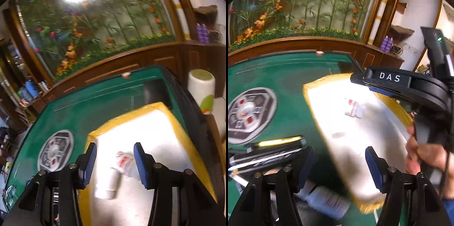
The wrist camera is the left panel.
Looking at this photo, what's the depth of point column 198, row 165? 97 mm
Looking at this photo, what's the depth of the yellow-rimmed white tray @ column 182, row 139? 143 mm
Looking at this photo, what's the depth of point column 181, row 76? 1024 mm
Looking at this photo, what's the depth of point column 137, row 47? 966 mm
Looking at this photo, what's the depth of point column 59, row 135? 362 mm
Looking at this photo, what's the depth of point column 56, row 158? 279 mm
